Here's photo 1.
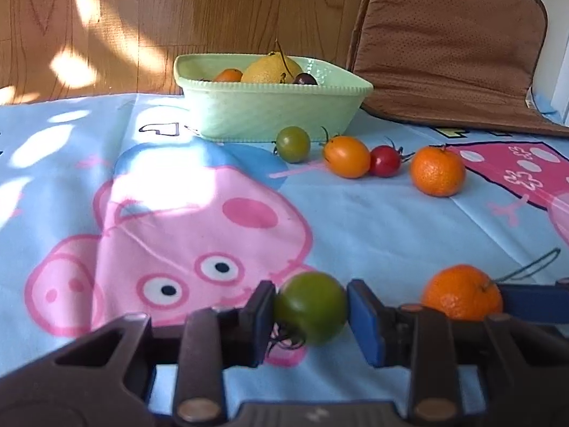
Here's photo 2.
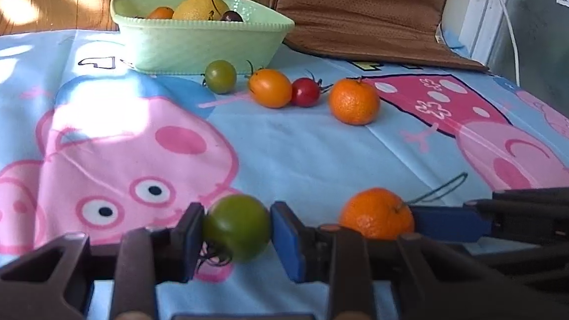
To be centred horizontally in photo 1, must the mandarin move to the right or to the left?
left
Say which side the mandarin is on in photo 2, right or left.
right
